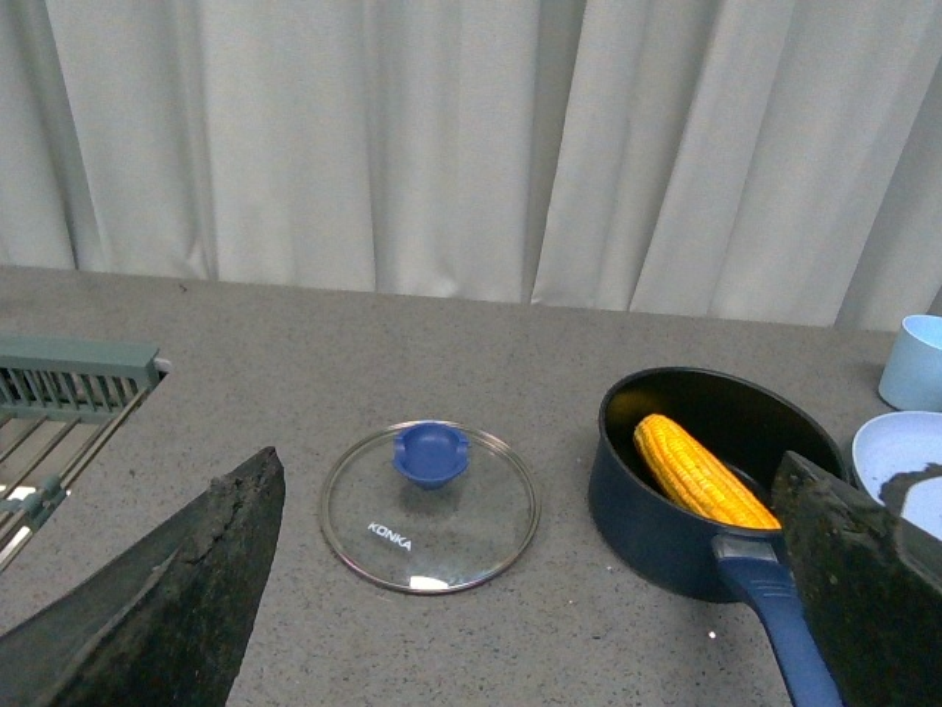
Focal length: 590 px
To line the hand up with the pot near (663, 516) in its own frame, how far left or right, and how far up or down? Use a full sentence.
The gripper should go 11.2 cm to the right and 20.4 cm down.
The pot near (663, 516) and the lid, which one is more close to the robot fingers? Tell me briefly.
The pot is the closer one.
